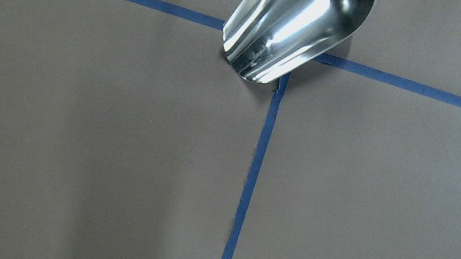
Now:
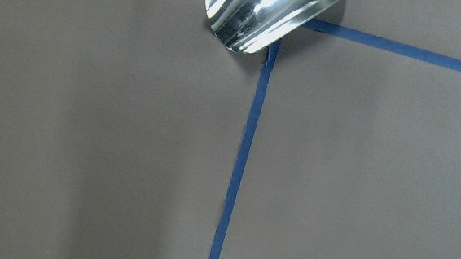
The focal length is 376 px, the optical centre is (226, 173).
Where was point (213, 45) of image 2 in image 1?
[228, 73]
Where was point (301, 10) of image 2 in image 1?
[311, 45]
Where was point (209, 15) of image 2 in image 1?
[226, 47]
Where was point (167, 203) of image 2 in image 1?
[179, 219]
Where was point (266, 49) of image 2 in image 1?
[278, 79]
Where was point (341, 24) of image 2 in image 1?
[347, 58]
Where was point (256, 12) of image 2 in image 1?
[268, 47]
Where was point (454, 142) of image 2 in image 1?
[448, 170]
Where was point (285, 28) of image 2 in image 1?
[296, 61]
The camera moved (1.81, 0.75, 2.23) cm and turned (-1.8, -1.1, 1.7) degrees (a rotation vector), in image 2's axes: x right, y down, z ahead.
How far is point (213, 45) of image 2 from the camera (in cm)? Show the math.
In image 1: (228, 73)
Lens distortion: small
Without the rotation = (228, 73) rotated by (1.8, 1.1, -1.7) degrees = (232, 60)
Shift in x = 232 - 213 = 19 px
Pixels from centre = 232 - 226 = 6 px
Depth = (focal length × move right - pixels from centre × move ahead) / shift = (376 × 1.81 - 6 × 2.23) / 19 = (680.56 - 13.38) / 19 = 667.18 / 19 = 35.1 cm
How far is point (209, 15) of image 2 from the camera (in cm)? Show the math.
In image 1: (226, 47)
Lens distortion: small
Without the rotation = (226, 47) rotated by (1.8, 1.1, -1.7) degrees = (229, 34)
Shift in x = 229 - 209 = 20 px
Pixels from centre = 229 - 226 = 3 px
Depth = (focal length × move right - pixels from centre × move ahead) / shift = (376 × 1.81 - 3 × 2.23) / 20 = (680.56 - 6.69) / 20 = 673.87 / 20 = 33.7 cm
